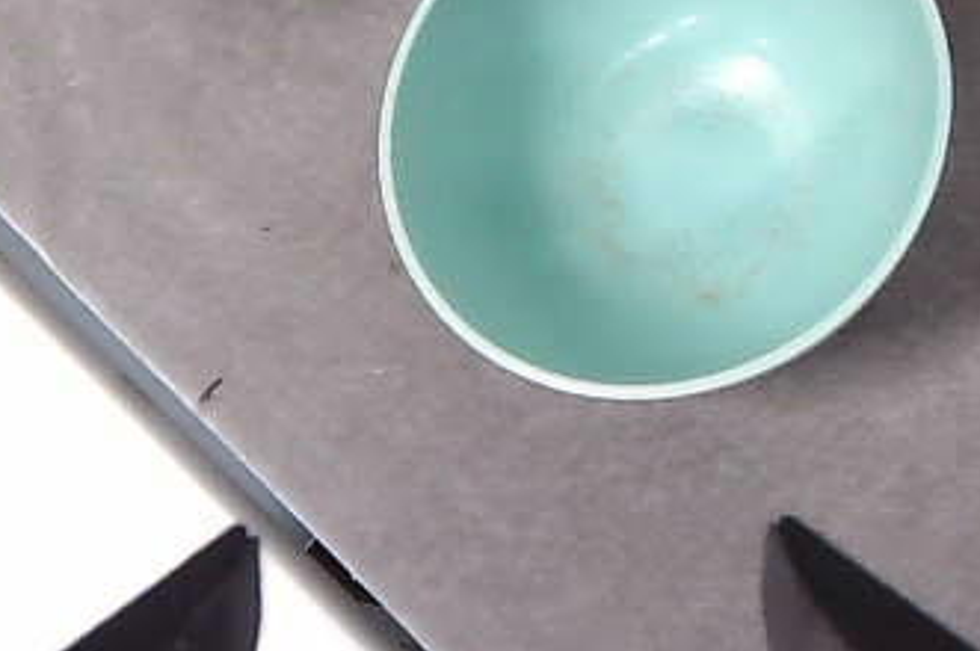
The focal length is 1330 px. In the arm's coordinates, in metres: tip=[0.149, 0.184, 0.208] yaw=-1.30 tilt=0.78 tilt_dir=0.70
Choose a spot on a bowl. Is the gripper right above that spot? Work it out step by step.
Bowl: pixel (667, 119)
Going straight down, the gripper lands at: (837, 642)
Error right in the picture ≈ -0.031 m
Error up in the picture ≈ 0.124 m
Picture right, in the arm's axes = (cos(yaw), sin(yaw)) = (cos(-1.30), sin(-1.30)) = (0.267, -0.964)
Picture up, in the arm's axes = (-sin(yaw), cos(yaw)) = (0.964, 0.267)
Move = error right × picture right + error up × picture up = -0.031 × (0.267, -0.964) + 0.124 × (0.964, 0.267) = (0.111, 0.063) m
Target = tip + move = (0.149, 0.184) + (0.111, 0.063) = (0.260, 0.247) m
Length of the move = √(0.111² + 0.063²) = 0.128 m
Lined up (within 0.02 m)? 0.128 ≥ 0.02, so no
